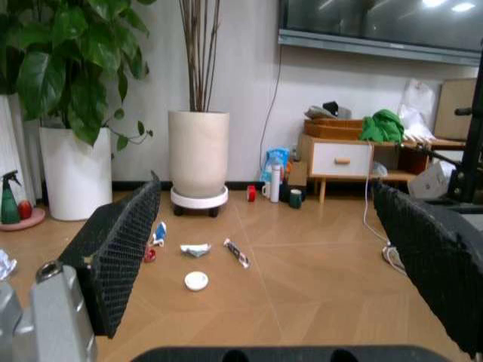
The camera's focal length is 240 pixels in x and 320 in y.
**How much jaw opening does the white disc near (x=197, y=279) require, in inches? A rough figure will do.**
Best guess: 4 in.

